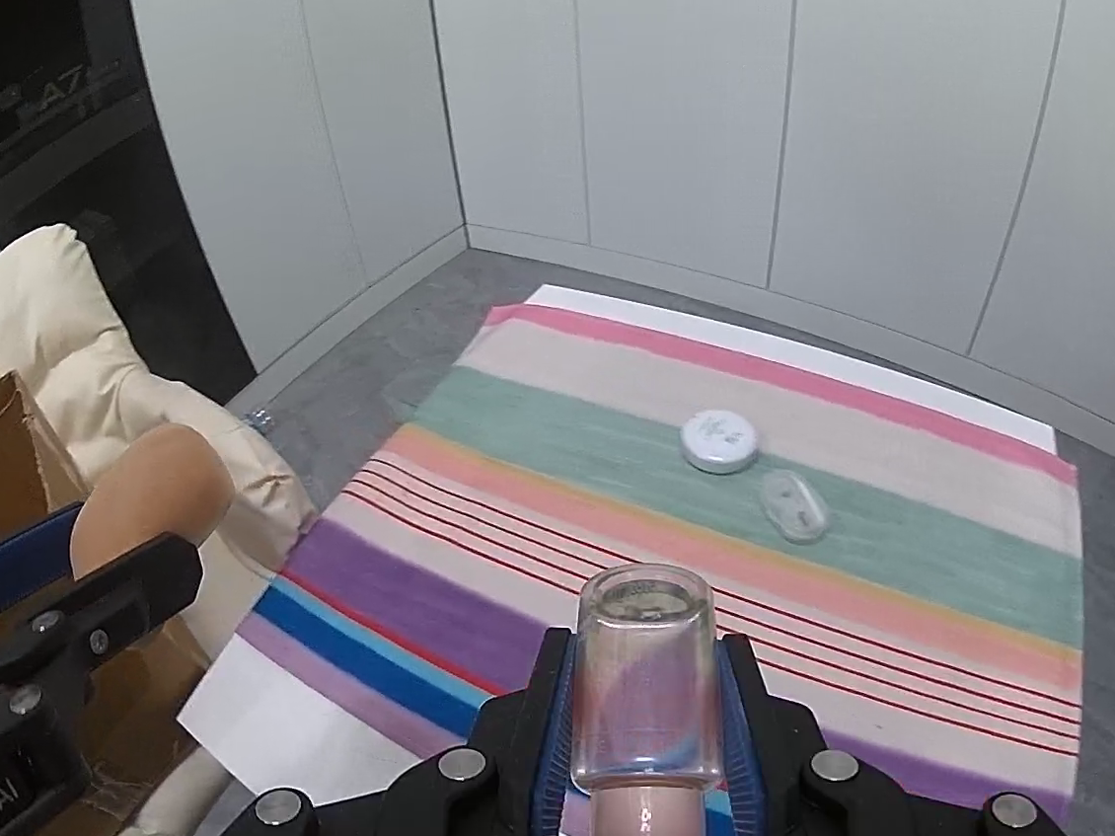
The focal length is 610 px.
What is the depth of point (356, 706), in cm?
33.4
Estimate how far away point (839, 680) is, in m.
0.34
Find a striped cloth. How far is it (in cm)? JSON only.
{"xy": [929, 627], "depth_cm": 36.4}
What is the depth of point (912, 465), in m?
0.46
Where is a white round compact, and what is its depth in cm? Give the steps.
Pixel: (714, 439)
Endpoints: (681, 441), (758, 441)
Span in the image = 758 − 681 = 77 px
Real span ≈ 5.8 cm
Distance from the camera = focal length × real span / span in the image = 610 × 5.8 / 77 = 45.9 cm
